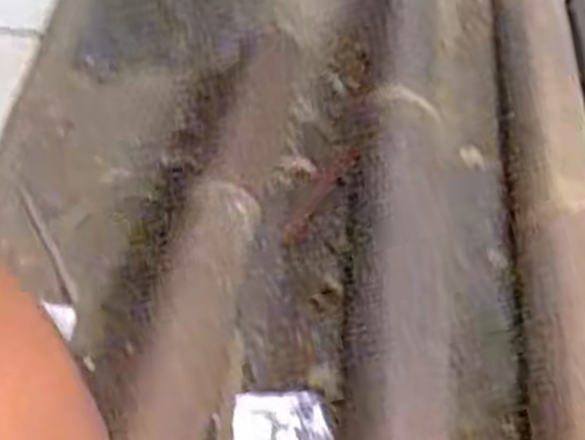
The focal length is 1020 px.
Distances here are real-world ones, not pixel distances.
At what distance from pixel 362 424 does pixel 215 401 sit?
130mm

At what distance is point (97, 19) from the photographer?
1.241m

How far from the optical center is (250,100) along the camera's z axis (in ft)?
4.155

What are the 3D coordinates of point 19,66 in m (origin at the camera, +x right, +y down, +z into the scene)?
(-0.328, -0.184, 1.205)

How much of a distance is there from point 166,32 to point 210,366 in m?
0.588

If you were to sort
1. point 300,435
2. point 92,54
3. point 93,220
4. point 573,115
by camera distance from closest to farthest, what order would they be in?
point 300,435 < point 93,220 < point 573,115 < point 92,54

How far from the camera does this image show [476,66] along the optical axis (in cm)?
125.8

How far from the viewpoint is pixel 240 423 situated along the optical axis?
789 millimetres

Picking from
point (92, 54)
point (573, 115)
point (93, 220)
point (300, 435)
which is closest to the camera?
point (300, 435)

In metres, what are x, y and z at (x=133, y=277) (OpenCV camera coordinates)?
(-0.141, 0.051, 0.896)

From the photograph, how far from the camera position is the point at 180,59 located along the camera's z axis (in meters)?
1.267

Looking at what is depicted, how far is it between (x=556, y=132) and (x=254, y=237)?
333 millimetres

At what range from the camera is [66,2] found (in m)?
1.220

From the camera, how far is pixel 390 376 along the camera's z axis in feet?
2.851

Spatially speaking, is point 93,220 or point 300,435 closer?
point 300,435

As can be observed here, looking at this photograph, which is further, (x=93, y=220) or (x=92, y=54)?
(x=92, y=54)

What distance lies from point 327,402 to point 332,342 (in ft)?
0.222

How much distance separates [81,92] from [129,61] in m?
0.071

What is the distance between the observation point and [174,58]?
1.264 meters

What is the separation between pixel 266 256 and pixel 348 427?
185 mm

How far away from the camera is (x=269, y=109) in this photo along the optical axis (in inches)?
49.62

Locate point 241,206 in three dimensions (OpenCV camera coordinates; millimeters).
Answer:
(-48, -12, 942)
